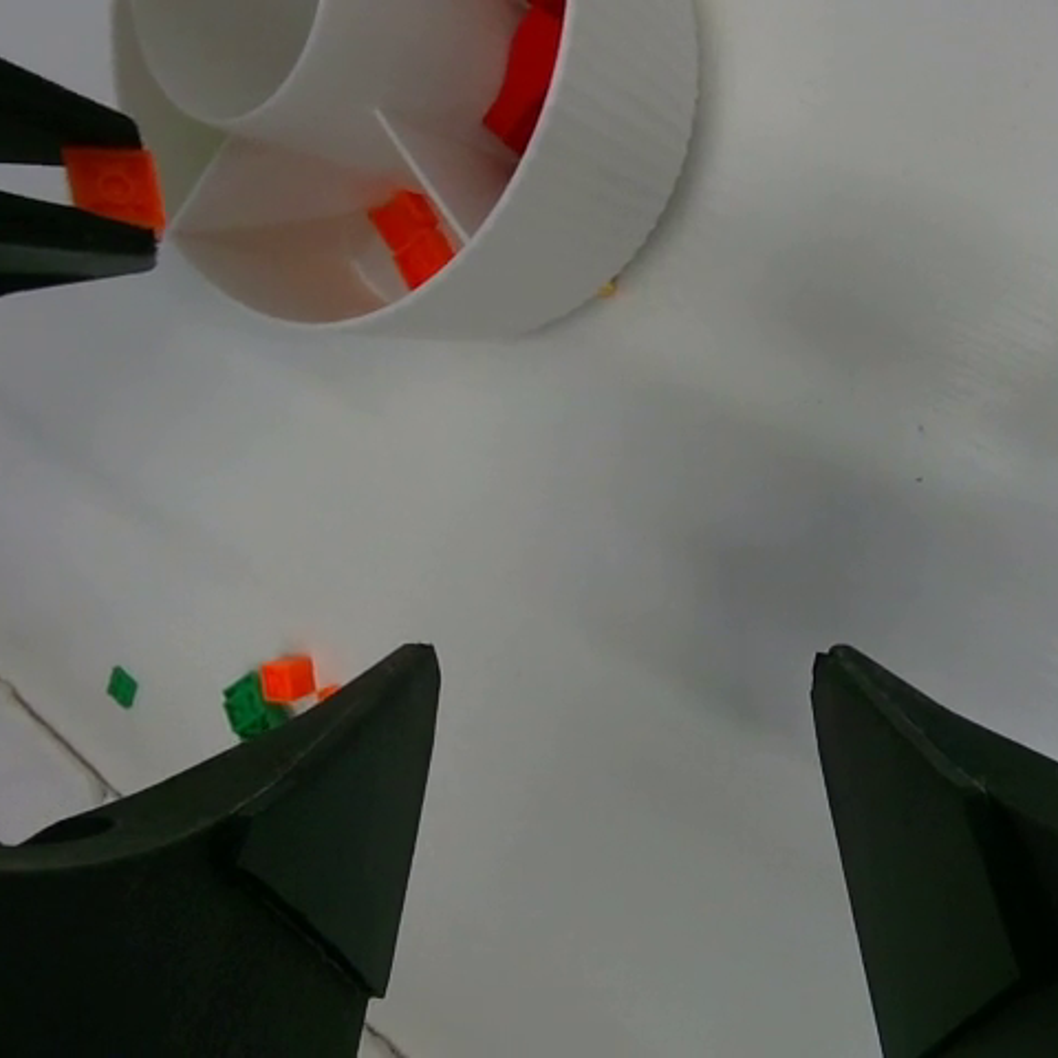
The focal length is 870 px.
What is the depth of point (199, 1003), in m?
0.07
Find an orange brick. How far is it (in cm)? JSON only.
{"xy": [111, 181], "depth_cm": 17.5}
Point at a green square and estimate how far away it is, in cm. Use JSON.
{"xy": [122, 688], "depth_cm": 43.1}
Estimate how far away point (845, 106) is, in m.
0.24
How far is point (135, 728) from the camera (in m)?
0.43
